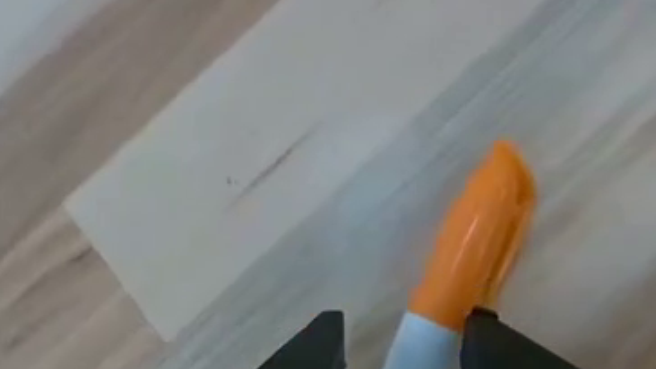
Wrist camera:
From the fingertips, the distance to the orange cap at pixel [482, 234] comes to 26 mm.
